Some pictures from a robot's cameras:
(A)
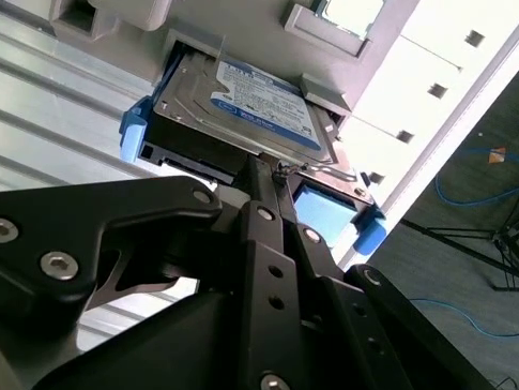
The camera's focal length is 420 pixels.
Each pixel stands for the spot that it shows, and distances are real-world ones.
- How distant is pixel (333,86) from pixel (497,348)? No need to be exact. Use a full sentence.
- Between pixel (497,348) and pixel (333,86), the distance is 1689 mm.
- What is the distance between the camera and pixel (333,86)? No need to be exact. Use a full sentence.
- Pixel (333,86) appears at a camera distance of 310 mm.
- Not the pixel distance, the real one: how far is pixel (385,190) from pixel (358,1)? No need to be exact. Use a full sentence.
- The distance from pixel (385,190) to pixel (358,1) is 153 mm.
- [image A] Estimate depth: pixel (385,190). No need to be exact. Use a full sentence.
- The photo places pixel (385,190) at a depth of 360 mm.
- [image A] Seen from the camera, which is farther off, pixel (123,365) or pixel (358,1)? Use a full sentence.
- Comparing how far pixel (123,365) and pixel (358,1) are from the camera, the farther is pixel (358,1).
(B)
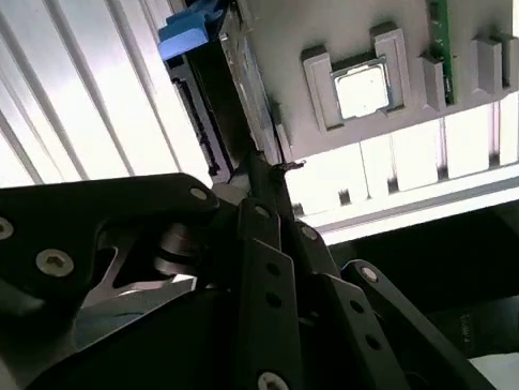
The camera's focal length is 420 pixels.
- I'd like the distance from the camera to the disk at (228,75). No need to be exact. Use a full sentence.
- The z-distance from the camera to the disk at (228,75) is 152 mm.
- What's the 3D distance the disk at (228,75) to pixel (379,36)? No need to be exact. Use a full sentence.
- The direct distance between the disk at (228,75) and pixel (379,36) works out to 165 mm.
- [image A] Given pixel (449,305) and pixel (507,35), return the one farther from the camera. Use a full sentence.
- Given pixel (449,305) and pixel (507,35), the farther one from the lens is pixel (449,305).
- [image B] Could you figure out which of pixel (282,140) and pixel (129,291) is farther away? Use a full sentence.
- Ranking pixel (282,140) and pixel (129,291) by depth, the farther comes out as pixel (282,140).
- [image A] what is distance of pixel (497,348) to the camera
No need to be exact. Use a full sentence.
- Pixel (497,348) lies at roughly 1623 mm from the camera.
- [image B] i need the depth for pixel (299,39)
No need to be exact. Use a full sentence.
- The distance from the camera to pixel (299,39) is 287 mm.
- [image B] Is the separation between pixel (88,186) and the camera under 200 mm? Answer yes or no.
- Yes.
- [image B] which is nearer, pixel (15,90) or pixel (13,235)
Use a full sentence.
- For pixel (15,90) versus pixel (13,235), closer to the camera is pixel (13,235).
